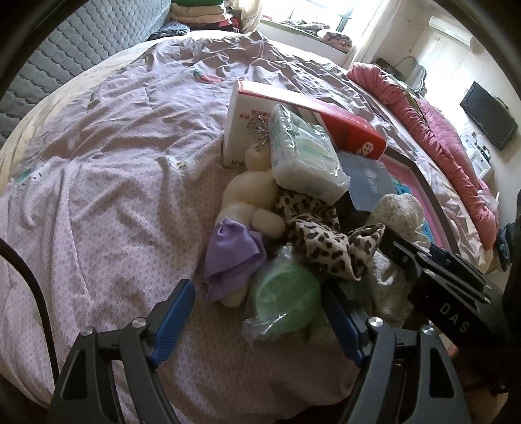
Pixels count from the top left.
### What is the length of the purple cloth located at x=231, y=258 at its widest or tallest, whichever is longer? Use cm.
4.6

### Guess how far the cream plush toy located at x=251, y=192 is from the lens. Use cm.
12.6

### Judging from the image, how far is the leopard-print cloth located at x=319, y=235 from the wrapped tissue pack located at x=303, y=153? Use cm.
5.1

